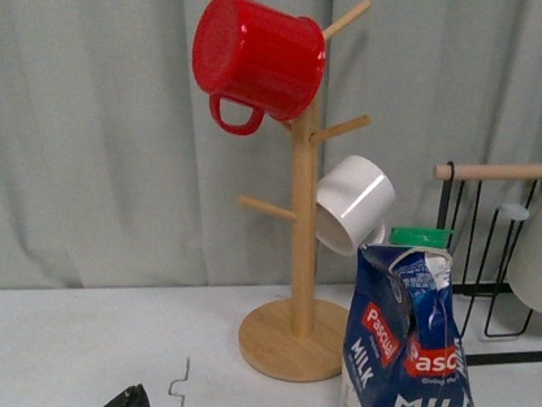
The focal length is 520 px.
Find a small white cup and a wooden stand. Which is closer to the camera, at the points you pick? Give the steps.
Small white cup: at (354, 195), depth ~ 45.4 cm
Wooden stand: at (291, 338), depth ~ 50.8 cm
Depths: 45.4 < 50.8
Closer: small white cup
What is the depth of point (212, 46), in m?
0.342
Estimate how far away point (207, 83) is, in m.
0.351
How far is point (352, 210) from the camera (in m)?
0.451
